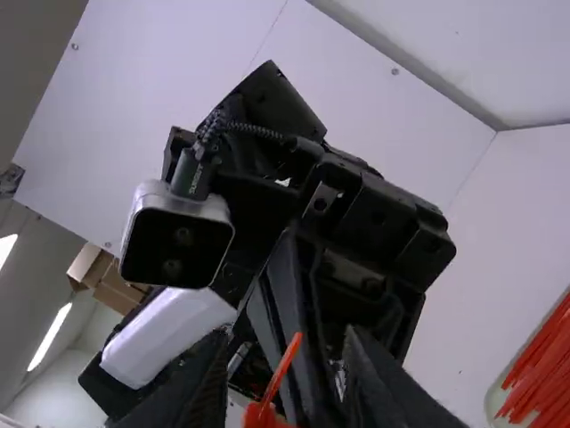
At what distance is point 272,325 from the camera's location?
13.6 centimetres

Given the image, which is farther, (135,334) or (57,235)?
(57,235)

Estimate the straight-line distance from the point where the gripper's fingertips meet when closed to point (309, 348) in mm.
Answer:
21

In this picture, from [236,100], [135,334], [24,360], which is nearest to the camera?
[236,100]

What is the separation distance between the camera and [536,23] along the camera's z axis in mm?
531

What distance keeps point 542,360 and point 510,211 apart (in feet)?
1.020

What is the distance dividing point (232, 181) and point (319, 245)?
0.168 ft

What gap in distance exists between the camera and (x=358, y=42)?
818mm

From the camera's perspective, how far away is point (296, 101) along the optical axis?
0.213 m

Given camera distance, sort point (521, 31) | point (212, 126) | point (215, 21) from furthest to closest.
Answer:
point (215, 21)
point (521, 31)
point (212, 126)

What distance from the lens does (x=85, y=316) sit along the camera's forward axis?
4394 millimetres

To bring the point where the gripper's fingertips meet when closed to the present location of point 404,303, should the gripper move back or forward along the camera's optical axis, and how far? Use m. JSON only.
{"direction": "forward", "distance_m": 0.047}

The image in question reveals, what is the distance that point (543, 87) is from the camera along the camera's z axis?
2.143 ft

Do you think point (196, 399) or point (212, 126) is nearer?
point (196, 399)

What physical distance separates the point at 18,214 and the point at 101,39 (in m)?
2.562

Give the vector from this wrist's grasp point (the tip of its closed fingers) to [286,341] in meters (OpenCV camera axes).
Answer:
(-0.001, 0.009, 0.030)

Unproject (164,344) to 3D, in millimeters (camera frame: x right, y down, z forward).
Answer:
(-115, 119, 329)

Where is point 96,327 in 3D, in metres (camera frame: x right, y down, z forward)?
(-2.437, 1.407, 4.454)

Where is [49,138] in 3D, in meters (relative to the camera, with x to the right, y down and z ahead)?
(-0.565, -0.190, 0.826)

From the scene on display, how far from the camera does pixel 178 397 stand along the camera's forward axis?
0.060 meters

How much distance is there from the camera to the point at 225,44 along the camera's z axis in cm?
80.4

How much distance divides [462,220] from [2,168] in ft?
3.549

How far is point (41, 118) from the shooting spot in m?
0.817

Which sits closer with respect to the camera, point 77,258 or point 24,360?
point 77,258

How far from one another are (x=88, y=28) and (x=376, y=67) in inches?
26.36

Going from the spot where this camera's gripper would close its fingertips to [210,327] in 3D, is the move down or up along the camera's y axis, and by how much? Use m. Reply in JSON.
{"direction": "down", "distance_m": 0.062}

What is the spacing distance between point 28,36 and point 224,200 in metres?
0.829
